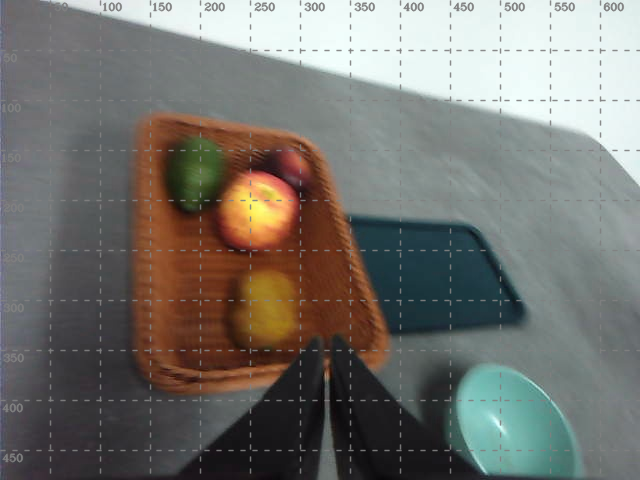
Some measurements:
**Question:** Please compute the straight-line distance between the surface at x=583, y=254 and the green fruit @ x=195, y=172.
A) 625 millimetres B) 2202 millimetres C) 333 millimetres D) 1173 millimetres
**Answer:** A

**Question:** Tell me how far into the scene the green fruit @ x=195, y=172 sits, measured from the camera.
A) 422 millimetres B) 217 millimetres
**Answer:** A

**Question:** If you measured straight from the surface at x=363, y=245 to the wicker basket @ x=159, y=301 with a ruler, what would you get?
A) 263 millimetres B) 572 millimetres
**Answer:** A

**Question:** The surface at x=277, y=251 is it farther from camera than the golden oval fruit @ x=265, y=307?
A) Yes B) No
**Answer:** A

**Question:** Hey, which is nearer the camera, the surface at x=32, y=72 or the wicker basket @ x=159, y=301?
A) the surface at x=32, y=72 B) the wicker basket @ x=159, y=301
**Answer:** B

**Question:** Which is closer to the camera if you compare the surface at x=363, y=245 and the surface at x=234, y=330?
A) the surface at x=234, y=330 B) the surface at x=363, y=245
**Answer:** A

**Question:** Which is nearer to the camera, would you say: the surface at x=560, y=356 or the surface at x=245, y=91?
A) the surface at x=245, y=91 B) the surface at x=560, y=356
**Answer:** B

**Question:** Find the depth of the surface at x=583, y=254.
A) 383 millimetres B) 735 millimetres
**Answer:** B

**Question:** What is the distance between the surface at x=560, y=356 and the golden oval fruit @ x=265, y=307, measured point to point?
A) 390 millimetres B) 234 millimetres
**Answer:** A

